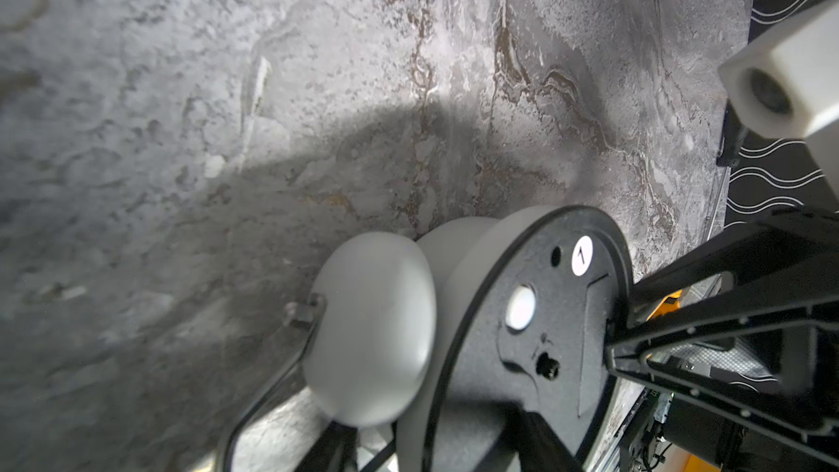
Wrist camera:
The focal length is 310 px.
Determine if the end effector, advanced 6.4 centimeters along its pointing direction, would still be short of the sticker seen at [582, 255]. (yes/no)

no

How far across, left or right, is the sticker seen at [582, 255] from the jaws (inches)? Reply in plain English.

Laterally, the sticker seen at [582, 255] lies away from the gripper tips by 2 inches to the right.

